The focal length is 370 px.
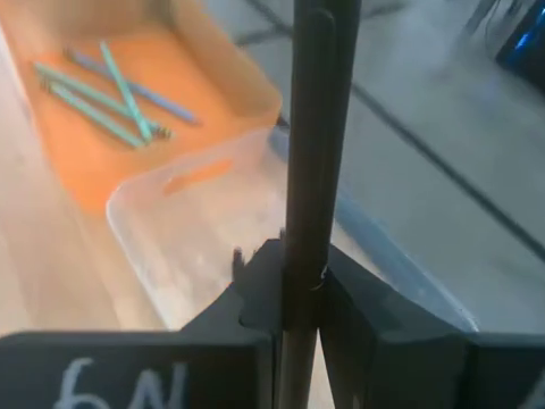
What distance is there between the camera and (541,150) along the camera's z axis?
6.631ft

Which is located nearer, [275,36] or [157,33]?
[157,33]

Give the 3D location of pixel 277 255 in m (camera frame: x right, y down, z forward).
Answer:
(0.001, 0.013, 0.095)

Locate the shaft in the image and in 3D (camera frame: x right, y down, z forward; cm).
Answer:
(304, 256), at (0.7, 1.2, 8.3)

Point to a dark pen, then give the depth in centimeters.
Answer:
[313,125], 7.2 centimeters

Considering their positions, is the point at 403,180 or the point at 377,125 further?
the point at 377,125

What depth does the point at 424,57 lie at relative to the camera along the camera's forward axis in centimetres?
236.4

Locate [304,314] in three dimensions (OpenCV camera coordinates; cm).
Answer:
(0.8, 2.6, 8.9)

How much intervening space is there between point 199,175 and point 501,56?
2797 millimetres

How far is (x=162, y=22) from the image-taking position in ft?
1.532

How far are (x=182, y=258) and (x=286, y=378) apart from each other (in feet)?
0.677

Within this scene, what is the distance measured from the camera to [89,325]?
246mm

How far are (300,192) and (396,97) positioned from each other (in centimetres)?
215.4

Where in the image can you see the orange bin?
[223,108]

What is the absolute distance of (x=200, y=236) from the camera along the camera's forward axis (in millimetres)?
304

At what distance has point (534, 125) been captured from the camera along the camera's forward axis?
2.153 m

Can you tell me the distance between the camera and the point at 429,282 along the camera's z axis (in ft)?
1.001

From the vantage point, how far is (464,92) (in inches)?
86.82

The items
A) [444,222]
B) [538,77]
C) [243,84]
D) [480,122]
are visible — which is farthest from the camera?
[538,77]

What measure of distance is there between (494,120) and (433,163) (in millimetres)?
618
